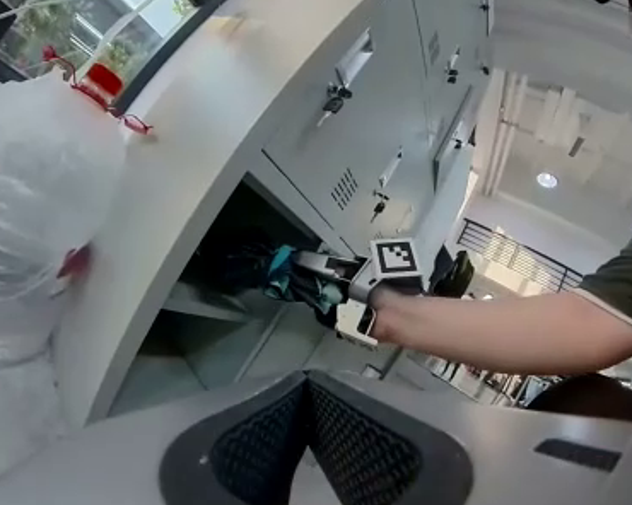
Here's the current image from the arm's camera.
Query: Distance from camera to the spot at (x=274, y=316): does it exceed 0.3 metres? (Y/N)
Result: Y
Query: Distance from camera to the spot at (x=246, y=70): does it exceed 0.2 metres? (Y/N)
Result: Y
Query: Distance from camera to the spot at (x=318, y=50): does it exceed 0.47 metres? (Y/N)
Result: N
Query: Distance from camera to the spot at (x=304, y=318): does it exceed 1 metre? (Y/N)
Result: N
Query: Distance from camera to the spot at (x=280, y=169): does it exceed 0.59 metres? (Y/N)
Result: N
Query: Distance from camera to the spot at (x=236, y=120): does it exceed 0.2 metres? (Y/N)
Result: Y
